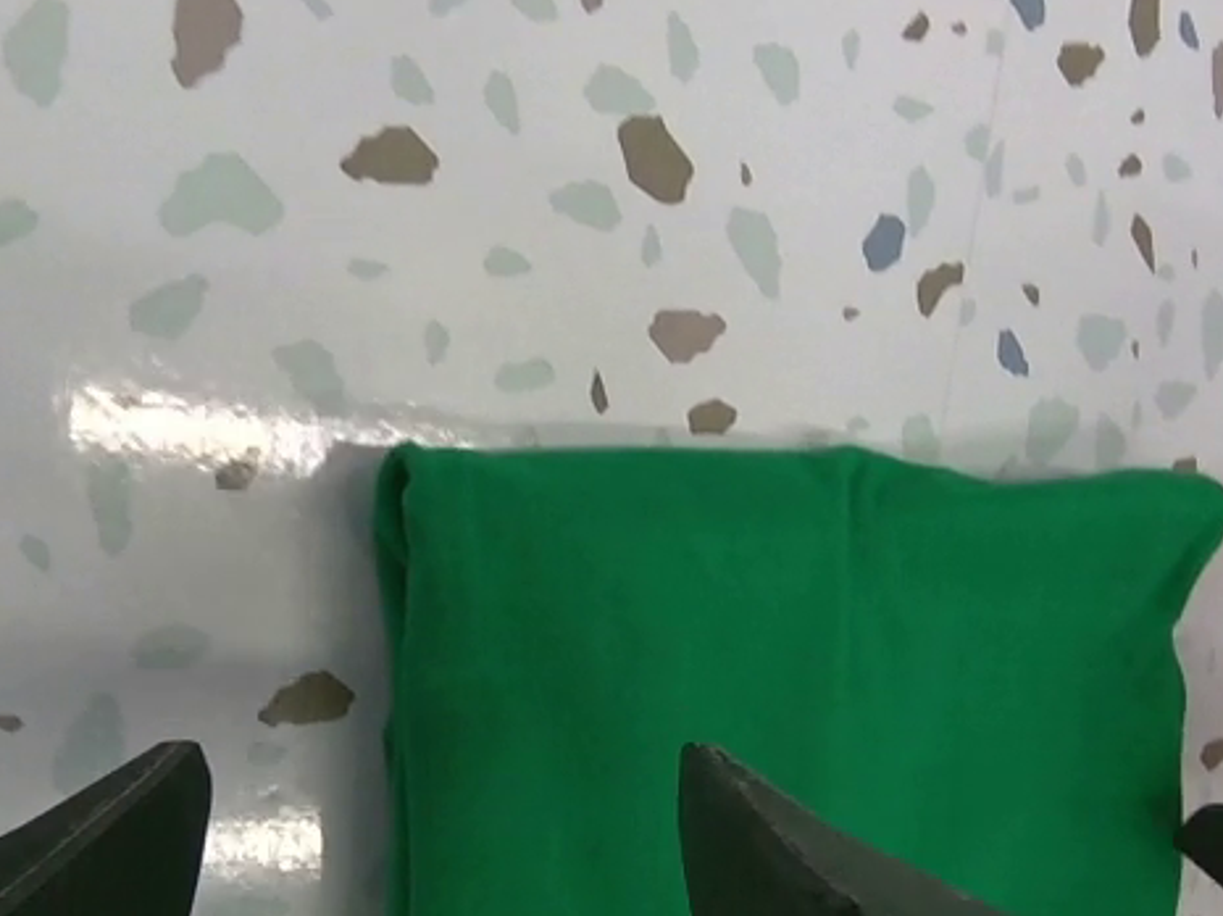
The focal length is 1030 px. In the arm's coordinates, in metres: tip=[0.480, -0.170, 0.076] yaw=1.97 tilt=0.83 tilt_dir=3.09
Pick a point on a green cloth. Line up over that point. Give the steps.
Green cloth: at (927, 648)
Going straight down, the gripper lands at: (316, 681)
Gap right in the image ≈ 0.148 m
Gap up in the image ≈ -0.002 m
Image right, in the arm's axes = (cos(yaw), sin(yaw)) = (cos(1.97), sin(1.97)) = (-0.389, 0.921)
Image up, in the arm's axes = (-sin(yaw), cos(yaw)) = (-0.921, -0.389)
Move = gap right × image right + gap up × image up = 0.148 × (-0.389, 0.921) + (-0.002) × (-0.921, -0.389) = (-0.056, 0.137) m
Target = tip + move = (0.480, -0.170) + (-0.056, 0.137) = (0.424, -0.033) m
Distance to move = √((-0.056)² + 0.137²) = 0.148 m
Lined up before moving (within 0.02 m)? 0.148 ≥ 0.02, so no
